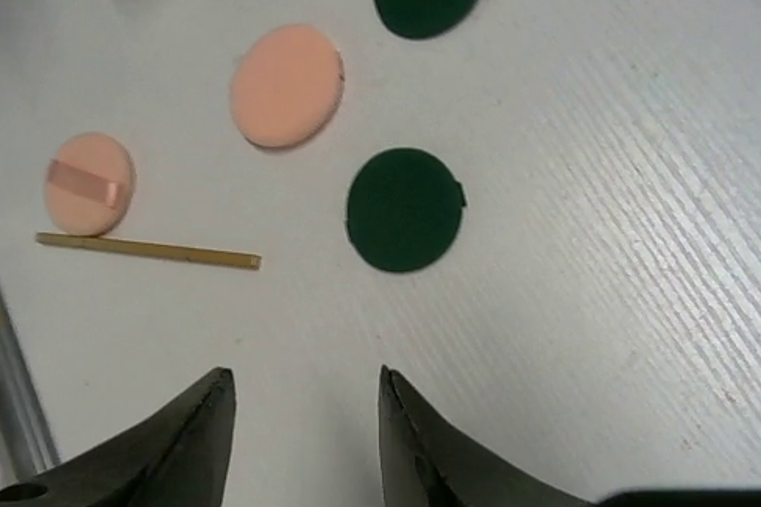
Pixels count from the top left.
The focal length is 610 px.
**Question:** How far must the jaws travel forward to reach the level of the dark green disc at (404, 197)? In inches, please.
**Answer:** around 4.9 inches

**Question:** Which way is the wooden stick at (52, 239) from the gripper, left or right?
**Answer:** left

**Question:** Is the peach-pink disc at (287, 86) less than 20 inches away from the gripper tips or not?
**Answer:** yes

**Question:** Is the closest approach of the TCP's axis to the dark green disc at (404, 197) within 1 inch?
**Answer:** no

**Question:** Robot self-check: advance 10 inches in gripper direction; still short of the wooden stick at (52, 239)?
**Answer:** no

